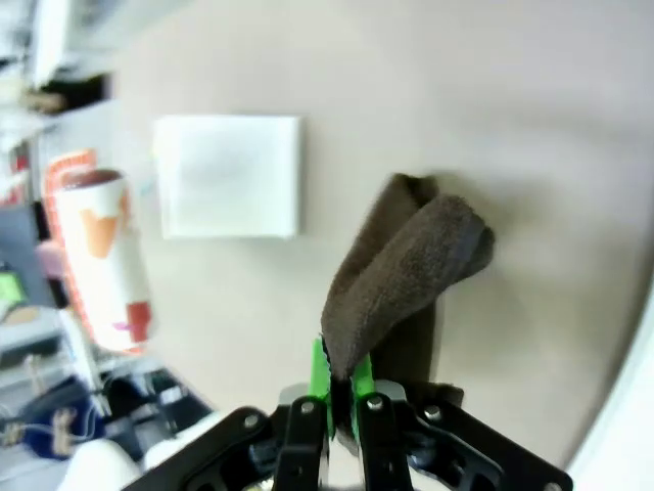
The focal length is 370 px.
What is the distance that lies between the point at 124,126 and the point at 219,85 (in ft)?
0.976

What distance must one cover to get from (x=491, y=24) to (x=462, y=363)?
24.2cm

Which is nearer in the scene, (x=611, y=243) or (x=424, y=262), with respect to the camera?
(x=424, y=262)

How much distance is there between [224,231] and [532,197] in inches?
10.05

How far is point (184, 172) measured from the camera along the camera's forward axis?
0.308 meters

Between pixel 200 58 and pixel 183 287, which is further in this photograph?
pixel 183 287

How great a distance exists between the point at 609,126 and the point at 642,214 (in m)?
0.055

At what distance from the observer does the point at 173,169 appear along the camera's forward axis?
305 mm

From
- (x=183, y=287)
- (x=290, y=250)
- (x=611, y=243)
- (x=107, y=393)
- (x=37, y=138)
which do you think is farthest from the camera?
(x=107, y=393)

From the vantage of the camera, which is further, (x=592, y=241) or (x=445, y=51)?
(x=445, y=51)

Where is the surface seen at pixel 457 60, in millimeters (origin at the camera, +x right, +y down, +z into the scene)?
(86, -127, 217)

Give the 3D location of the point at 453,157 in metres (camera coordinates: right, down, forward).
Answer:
(0.084, -0.064, 0.237)

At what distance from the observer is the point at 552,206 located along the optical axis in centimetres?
20.1

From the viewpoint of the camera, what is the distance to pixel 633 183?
6.46 inches

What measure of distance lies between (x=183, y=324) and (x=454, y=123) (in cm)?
48.4

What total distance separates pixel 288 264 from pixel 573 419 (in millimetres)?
285

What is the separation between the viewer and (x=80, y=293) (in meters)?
0.196

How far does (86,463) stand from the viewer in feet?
1.735

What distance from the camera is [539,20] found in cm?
17.5

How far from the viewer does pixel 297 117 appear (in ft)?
1.026

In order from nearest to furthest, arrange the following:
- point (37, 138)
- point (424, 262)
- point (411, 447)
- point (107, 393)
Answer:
point (411, 447), point (424, 262), point (37, 138), point (107, 393)

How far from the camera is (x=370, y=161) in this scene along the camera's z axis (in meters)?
0.278

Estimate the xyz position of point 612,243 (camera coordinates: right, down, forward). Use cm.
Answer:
(17.2, -0.5, 17.9)
